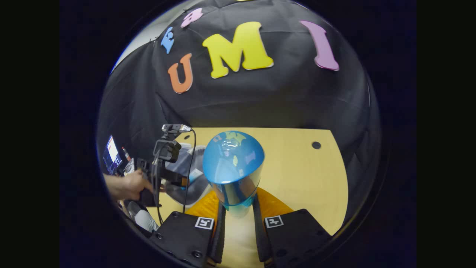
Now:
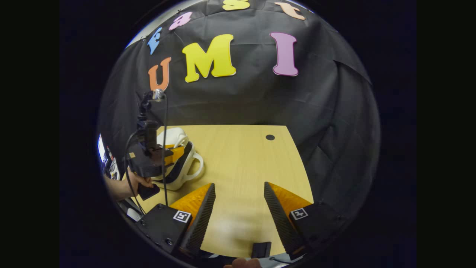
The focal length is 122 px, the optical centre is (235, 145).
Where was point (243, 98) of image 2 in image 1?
[282, 95]
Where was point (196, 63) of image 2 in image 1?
[222, 55]
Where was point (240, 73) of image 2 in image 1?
[278, 64]
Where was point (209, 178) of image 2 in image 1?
hidden
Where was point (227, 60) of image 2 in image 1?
[260, 49]
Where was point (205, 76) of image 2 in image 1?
[235, 69]
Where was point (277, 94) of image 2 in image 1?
[320, 91]
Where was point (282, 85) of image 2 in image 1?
[324, 81]
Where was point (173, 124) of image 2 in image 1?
[202, 126]
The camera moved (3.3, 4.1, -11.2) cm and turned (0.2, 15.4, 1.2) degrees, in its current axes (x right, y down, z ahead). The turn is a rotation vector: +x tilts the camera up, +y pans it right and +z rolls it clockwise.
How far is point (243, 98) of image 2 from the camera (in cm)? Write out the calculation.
In image 1: (282, 95)
Lens distortion: too large to triangulate
Estimated depth ≈ 72.6 cm
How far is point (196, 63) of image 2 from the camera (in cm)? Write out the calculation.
In image 1: (222, 55)
Lens distortion: too large to triangulate
Estimated depth ≈ 58.5 cm
